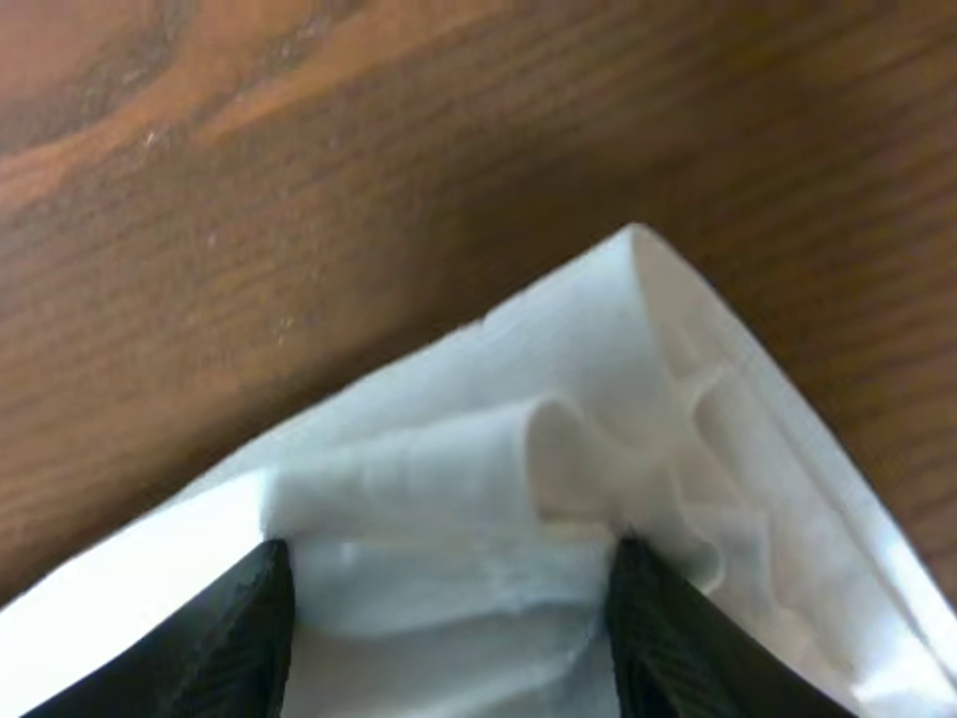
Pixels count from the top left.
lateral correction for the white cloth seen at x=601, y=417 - Right.
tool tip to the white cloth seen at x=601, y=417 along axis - 0.4 inches.
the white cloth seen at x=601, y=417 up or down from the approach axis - Up.
